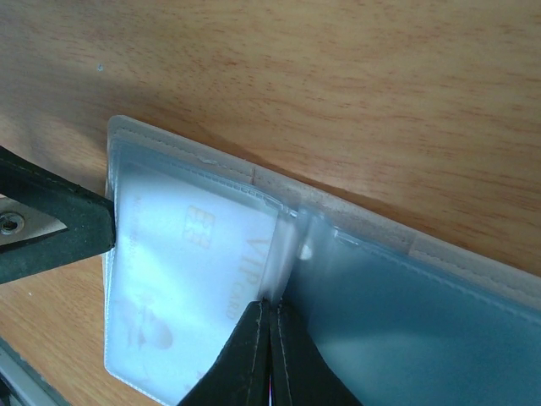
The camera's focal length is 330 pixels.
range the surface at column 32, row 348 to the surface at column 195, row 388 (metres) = 0.228
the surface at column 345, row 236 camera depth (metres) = 0.078
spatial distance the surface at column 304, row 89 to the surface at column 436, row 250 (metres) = 0.047
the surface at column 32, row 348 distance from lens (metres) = 0.217
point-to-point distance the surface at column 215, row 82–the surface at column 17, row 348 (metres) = 0.254
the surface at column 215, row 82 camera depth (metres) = 0.091
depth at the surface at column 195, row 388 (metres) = 0.054
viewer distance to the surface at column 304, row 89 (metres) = 0.079
